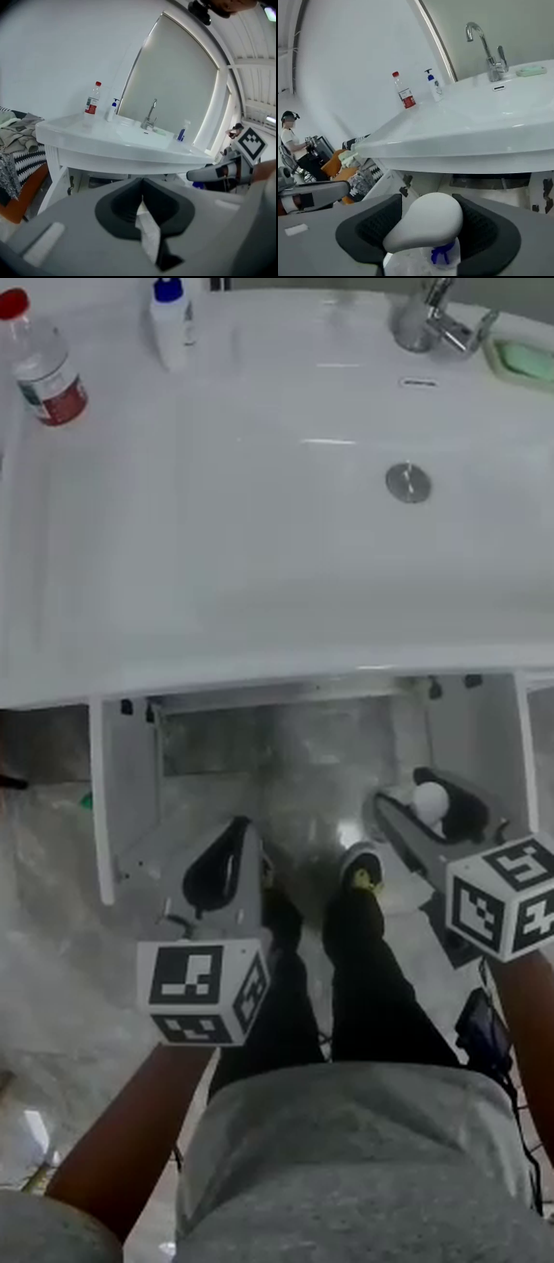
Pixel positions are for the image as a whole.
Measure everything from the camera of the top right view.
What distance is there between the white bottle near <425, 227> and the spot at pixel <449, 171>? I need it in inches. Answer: around 8.9 inches
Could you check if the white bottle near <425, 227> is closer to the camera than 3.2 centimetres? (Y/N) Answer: N
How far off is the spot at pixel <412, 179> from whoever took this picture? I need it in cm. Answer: around 57.0 centimetres
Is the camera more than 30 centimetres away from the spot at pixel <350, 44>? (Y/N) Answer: Y
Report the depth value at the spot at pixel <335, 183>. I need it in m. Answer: around 0.160 metres
